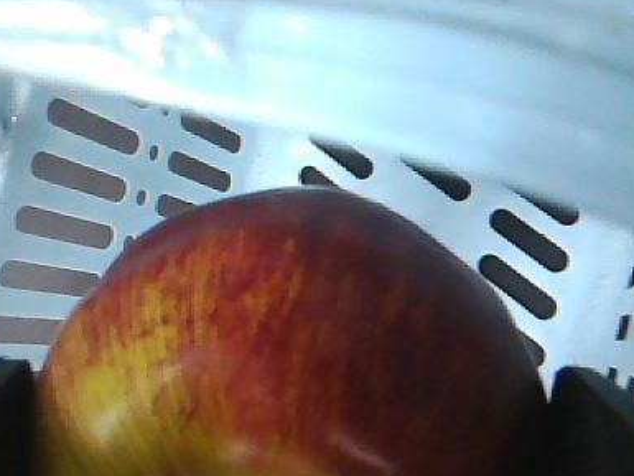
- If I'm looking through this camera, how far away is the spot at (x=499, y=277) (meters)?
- 0.314 m
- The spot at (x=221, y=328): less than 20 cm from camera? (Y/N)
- Y
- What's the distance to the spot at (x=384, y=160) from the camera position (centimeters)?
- 32.8 cm
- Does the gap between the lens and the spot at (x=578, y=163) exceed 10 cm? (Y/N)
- N
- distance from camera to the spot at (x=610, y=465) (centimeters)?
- 10.7 cm
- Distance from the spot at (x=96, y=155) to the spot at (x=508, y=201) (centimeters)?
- 15.5 cm
